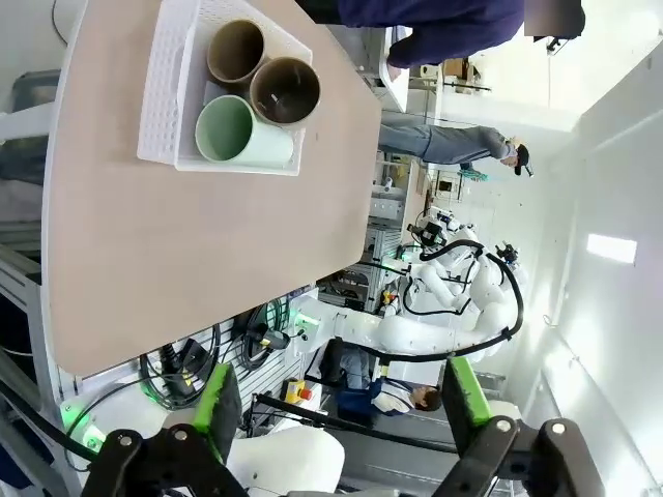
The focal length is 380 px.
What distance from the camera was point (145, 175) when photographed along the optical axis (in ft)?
1.273

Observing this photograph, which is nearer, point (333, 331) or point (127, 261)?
point (127, 261)

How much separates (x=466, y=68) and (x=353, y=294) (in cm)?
317.0

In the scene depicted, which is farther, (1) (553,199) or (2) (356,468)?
(1) (553,199)

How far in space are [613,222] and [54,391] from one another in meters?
3.965

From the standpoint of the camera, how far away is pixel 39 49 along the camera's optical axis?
0.783 meters

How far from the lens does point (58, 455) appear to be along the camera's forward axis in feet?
1.419

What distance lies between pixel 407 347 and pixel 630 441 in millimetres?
2341

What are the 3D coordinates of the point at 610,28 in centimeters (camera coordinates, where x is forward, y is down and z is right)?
(267.2, -243.1, 301.3)

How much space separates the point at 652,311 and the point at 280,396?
2688 mm

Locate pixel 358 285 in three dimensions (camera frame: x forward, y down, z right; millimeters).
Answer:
(3002, 252, 222)

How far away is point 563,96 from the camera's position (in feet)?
12.100

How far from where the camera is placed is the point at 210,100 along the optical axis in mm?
464

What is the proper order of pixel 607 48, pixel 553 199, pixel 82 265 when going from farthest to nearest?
pixel 553 199 → pixel 607 48 → pixel 82 265

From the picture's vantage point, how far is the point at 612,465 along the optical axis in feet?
6.320

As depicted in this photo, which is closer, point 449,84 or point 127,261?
point 127,261

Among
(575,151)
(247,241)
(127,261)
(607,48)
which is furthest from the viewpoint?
(575,151)

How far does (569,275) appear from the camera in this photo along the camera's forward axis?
12.220 feet

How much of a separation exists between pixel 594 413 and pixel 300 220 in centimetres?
326.5

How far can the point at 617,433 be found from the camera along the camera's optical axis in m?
2.038

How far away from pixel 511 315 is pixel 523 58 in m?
4.007

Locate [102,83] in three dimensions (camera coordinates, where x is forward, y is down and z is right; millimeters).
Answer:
(298, -170, -228)

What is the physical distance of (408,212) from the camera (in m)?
2.679
